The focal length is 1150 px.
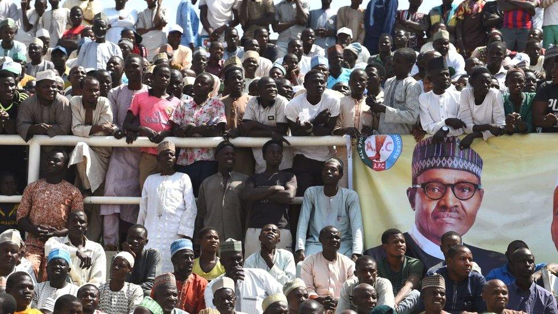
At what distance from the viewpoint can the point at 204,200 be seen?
39.6ft

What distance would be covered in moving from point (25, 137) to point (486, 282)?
5185 millimetres

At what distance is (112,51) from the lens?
1658 cm

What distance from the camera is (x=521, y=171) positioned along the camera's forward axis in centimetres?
1175

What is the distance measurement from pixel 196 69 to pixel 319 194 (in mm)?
4670

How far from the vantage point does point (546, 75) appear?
13531 mm

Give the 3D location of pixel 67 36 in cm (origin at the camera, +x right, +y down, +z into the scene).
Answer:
(-337, -191, 1823)

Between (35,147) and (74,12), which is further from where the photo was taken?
(74,12)

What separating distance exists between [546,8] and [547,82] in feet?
17.8

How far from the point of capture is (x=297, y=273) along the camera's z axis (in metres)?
11.4

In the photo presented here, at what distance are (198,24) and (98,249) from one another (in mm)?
7769

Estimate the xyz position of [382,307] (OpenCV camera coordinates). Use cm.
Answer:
(91, 133, 1007)

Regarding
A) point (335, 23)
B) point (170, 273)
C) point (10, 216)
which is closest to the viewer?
point (170, 273)

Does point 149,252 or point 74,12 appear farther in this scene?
point 74,12

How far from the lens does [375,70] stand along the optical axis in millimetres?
13180

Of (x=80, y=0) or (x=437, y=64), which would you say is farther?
(x=80, y=0)

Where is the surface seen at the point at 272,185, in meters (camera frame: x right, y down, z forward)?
(-0.07, 0.29, 11.85)

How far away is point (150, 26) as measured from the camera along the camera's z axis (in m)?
18.3

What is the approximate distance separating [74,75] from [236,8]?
4884 millimetres

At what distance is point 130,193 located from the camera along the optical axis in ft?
41.2

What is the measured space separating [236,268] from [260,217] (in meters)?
1.08

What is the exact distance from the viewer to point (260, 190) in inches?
464

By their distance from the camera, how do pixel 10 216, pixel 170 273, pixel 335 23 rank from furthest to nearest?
pixel 335 23
pixel 10 216
pixel 170 273
